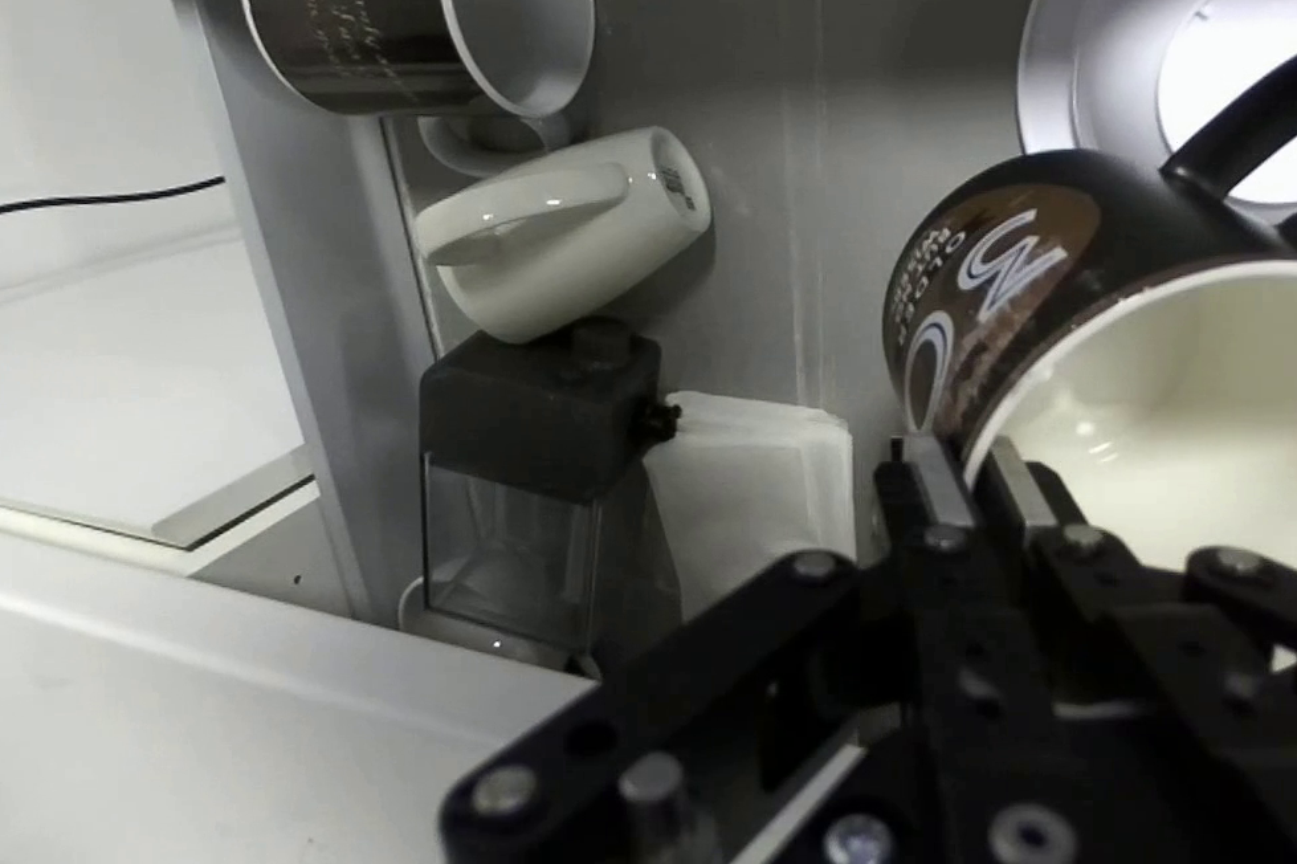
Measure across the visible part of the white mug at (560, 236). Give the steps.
Physical span ≈ 11.6 cm
Opposite edges: (446, 288), (700, 173)
Span in the image = sqrt((700 - 446)^2 + (288 - 173)^2) = 279 px
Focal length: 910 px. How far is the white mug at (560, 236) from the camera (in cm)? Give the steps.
Distance = focal length * physical span / span in the image = 910 * 11.6 / 279 = 37.8 cm
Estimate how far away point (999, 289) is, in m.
0.168
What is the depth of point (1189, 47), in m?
0.266
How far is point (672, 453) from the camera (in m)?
0.414
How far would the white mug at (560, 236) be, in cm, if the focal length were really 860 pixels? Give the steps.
Distance = focal length * physical span / span in the image = 860 * 11.6 / 279 = 35.8 cm
